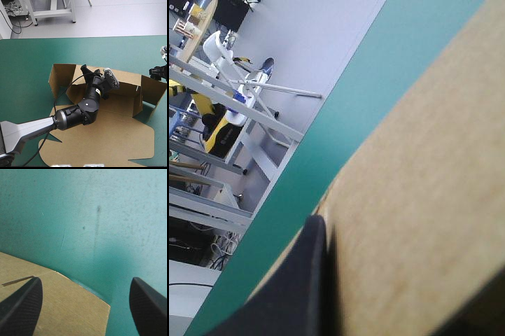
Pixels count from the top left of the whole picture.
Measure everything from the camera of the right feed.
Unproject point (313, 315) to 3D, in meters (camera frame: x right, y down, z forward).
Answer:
(-0.004, 0.027, 0.065)

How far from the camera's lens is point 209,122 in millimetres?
3077

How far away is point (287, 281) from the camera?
0.079 m

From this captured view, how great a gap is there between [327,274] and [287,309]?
28 mm

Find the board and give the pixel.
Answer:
(445, 175)

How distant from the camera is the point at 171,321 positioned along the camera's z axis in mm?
1183

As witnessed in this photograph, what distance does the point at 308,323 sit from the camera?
62 millimetres

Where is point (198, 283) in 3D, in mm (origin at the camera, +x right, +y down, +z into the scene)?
(-556, 460, 1412)

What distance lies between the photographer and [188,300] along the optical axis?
1.285 metres

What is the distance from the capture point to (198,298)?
1.317m

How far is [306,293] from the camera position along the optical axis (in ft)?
0.242

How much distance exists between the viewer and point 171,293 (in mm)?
1283
